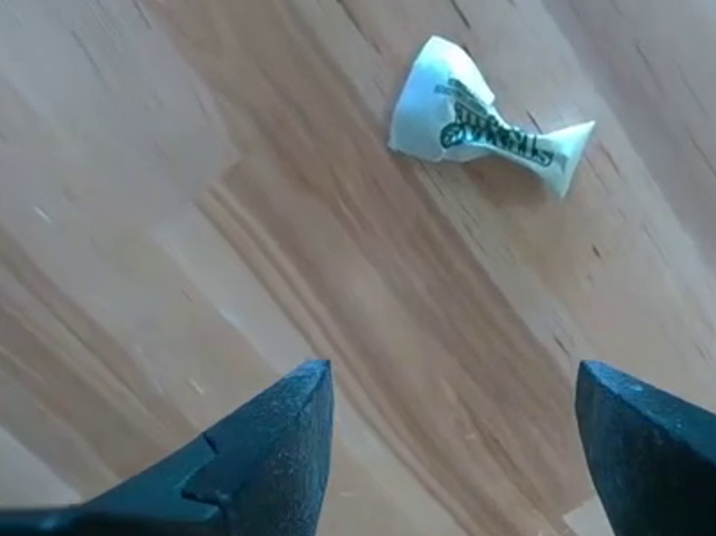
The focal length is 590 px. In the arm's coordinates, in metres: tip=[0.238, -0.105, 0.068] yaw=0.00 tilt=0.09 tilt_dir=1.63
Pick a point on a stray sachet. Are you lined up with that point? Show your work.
Stray sachet: pixel (447, 126)
Spot straight below the gripper: (440, 272)
Error right in the image ≈ 0.000 m
Error up in the image ≈ 0.046 m
Image right, in the arm's axes = (cos(yaw), sin(yaw)) = (cos(0.00), sin(0.00)) = (1.000, 0.000)
Image up, in the arm's axes = (-sin(yaw), cos(yaw)) = (0.000, 1.000)
Move = error right * image right + error up * image up = 0.000 * (1.000, 0.000) + 0.046 * (0.000, 1.000) = (0.000, 0.046) m
Goal = tip + move = (0.238, -0.105) + (0.000, 0.046) = (0.238, -0.059) m
Length of the move = sqrt(0.000^2 + 0.046^2) = 0.046 m
Lined up (within 0.02 m)? 0.046 >= 0.02, so no
